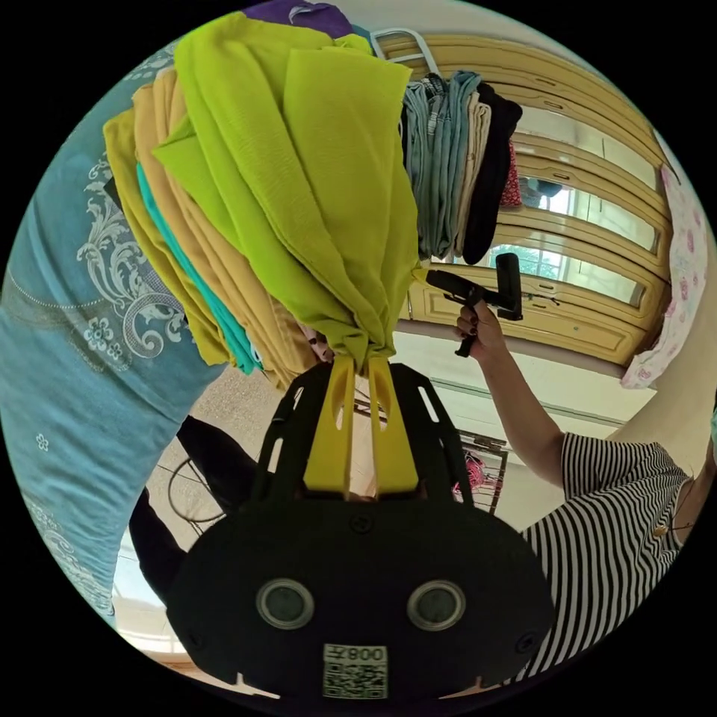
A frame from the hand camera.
Operator: Distance from the spot at pixel column 224, row 346 to the spot at pixel column 455, row 249 (centimetres)? Format: JSON
Robot: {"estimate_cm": 42.4}
Operator: From where this photo was taken, how far away is the spot at pixel column 237, row 384 (centimetres)? Format: JSON
Robot: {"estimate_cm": 89.6}
Operator: Estimate how far from the lens the spot at pixel column 471, row 222 is. Give it in centimetres. Format: JSON
Robot: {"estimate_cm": 29.7}
Operator: So how far away from us is the spot at pixel column 535, row 343 in this picture (centimetres)? Format: JSON
Robot: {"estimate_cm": 113.3}
